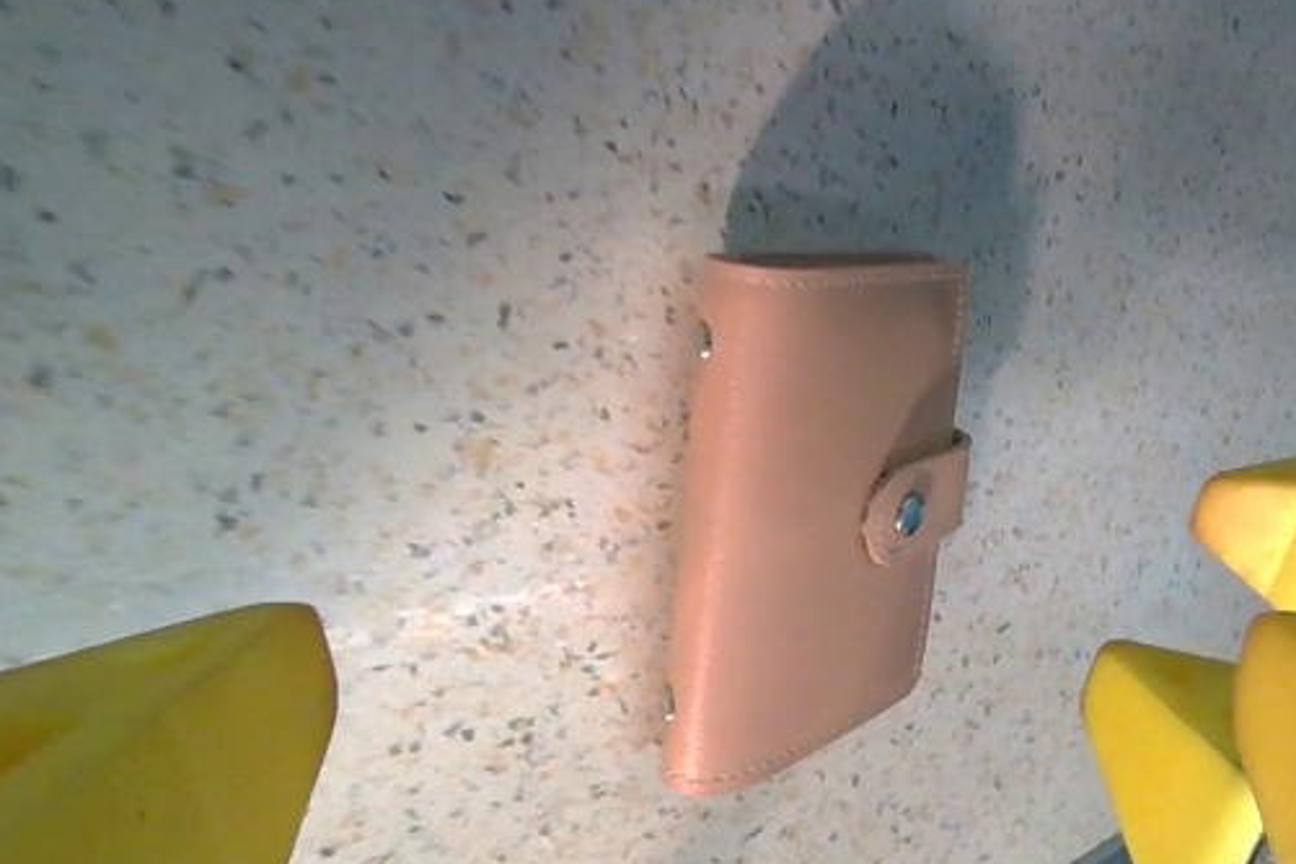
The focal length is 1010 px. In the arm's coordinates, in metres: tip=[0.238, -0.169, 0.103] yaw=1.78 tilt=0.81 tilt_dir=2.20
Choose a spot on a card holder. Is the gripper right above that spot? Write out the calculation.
Card holder: pixel (826, 461)
Going straight down, the gripper lands at: (377, 437)
Error right in the image ≈ 0.079 m
Error up in the image ≈ -0.017 m
Image right, in the arm's axes = (cos(yaw), sin(yaw)) = (cos(1.78), sin(1.78)) = (-0.208, 0.978)
Image up, in the arm's axes = (-sin(yaw), cos(yaw)) = (-0.978, -0.208)
Move = error right × image right + error up × image up = 0.079 × (-0.208, 0.978) + (-0.017) × (-0.978, -0.208) = (0.000, 0.081) m
Target = tip + move = (0.238, -0.169) + (0.000, 0.081) = (0.238, -0.088) m
Length of the move = √(0.000² + 0.081²) = 0.081 m
Lined up (within 0.02 m)? 0.081 ≥ 0.02, so no
